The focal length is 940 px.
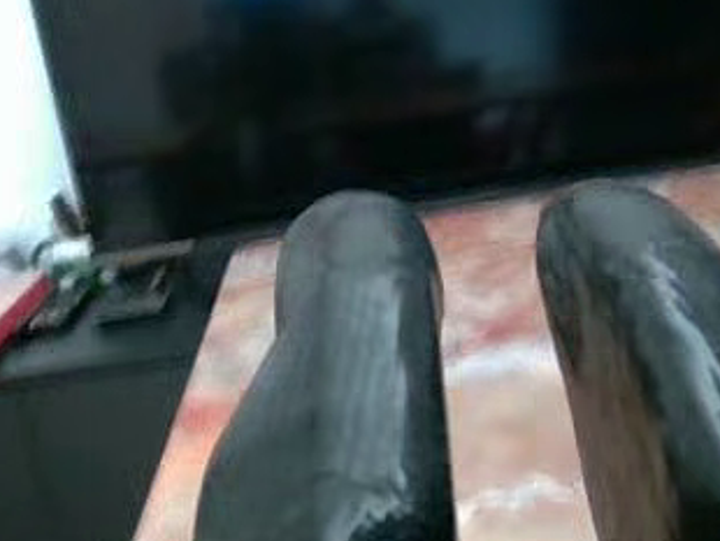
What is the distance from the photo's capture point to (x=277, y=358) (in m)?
0.074

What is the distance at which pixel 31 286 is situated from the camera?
885mm

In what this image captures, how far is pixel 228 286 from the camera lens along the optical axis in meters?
0.775

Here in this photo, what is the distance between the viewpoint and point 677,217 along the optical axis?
0.085 meters

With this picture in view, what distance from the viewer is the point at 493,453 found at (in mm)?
440

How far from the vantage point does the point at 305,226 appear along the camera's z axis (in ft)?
0.316

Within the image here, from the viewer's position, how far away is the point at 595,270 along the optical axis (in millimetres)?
79

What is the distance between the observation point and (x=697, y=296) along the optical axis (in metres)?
0.072
